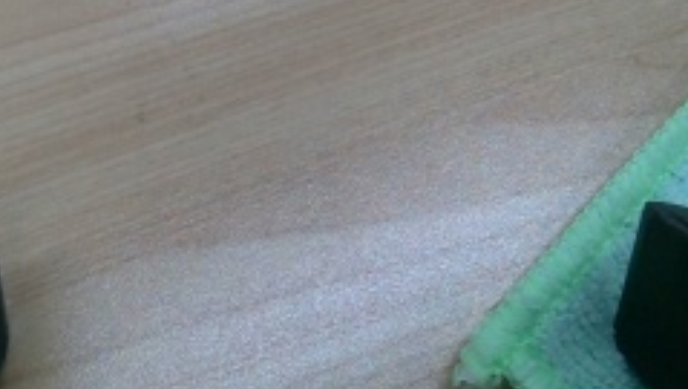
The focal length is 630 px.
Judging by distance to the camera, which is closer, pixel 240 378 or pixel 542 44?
pixel 240 378

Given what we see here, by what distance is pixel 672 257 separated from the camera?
0.265ft

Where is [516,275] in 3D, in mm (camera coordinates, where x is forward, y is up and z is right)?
(102, -13, 27)

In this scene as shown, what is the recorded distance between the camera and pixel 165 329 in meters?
0.093

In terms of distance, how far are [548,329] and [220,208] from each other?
0.175 ft

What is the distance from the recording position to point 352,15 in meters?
0.125

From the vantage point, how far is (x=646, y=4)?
0.135 m

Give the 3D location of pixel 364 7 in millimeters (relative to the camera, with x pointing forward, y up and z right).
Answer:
(126, 36, 3)

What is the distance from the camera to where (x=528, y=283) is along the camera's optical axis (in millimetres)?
93

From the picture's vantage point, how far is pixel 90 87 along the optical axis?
0.363 feet

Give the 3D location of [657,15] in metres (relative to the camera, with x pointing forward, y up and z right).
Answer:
(0.134, 0.035, 0.061)

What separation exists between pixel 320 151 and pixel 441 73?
29mm

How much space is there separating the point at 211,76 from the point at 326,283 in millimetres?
45

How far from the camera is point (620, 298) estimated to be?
0.295 feet

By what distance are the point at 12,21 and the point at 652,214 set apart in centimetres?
11.3

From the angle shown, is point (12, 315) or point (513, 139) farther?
point (513, 139)

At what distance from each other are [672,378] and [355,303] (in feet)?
0.141

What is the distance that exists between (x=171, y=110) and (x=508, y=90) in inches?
2.44

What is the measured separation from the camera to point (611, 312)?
9.2 centimetres

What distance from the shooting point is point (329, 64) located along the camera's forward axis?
0.119m
